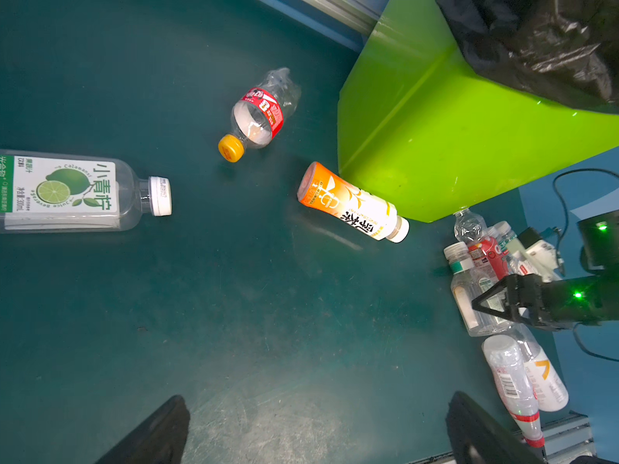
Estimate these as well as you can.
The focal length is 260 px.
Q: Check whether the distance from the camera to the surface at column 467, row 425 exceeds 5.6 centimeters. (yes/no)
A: Yes
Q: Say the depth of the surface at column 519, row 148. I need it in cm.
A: 31.3 centimeters
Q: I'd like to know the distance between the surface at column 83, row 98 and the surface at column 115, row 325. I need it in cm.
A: 24.9 centimeters
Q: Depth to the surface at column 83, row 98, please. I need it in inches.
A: 12.7 inches
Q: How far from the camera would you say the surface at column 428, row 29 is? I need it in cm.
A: 28.3 centimeters
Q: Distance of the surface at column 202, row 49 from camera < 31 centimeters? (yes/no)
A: No
